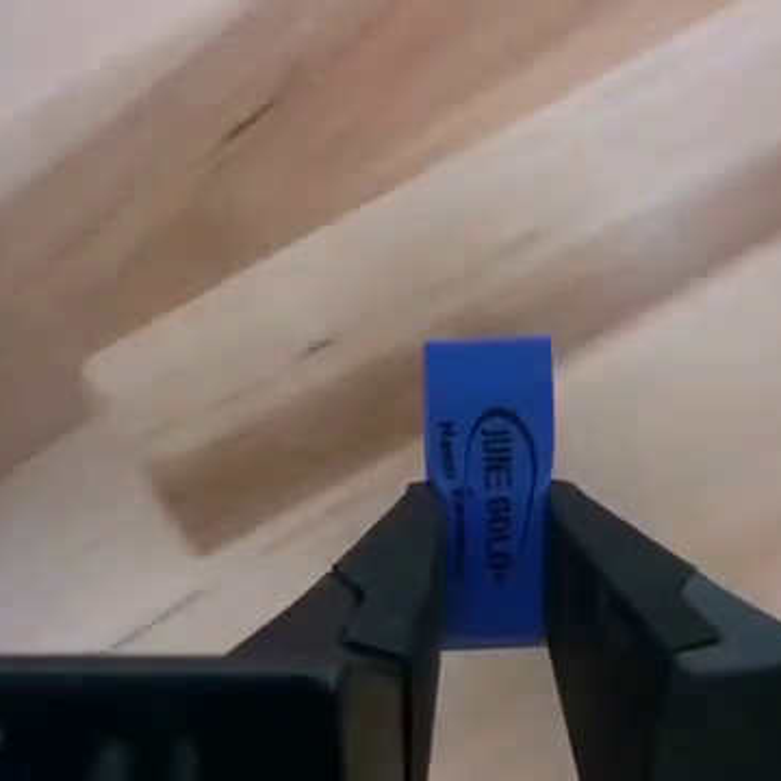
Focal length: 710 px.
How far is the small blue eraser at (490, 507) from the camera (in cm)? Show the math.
Real size ≈ 4.2 cm
Edge pixels: (486, 340), (494, 648)
Size in pixels = √((494 − 486)² + (648 − 340)²) = 308 px
Depth = focal length × real size ÷ size in pixels = 710 × 4.2 ÷ 308 = 9.7 cm
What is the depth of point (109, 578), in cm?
13.4
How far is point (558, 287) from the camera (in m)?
0.132
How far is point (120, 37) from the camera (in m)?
0.124
